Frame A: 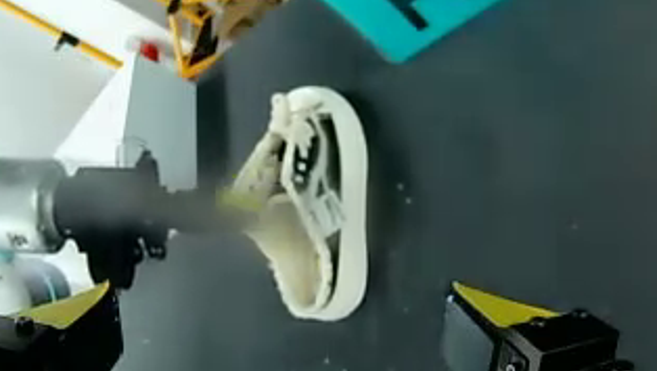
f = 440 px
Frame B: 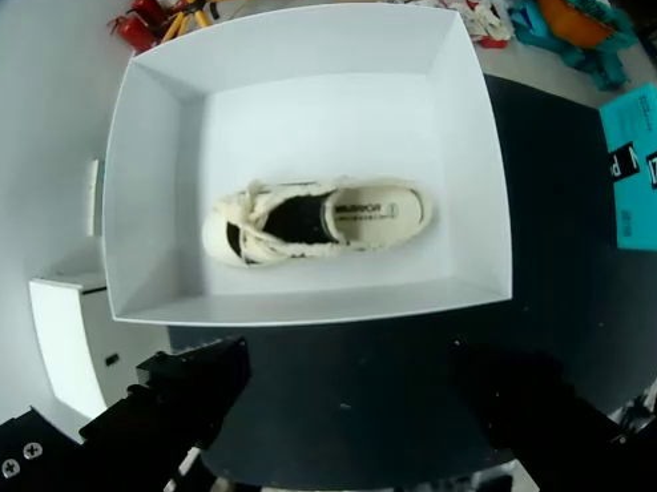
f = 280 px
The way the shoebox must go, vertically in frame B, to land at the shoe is down.
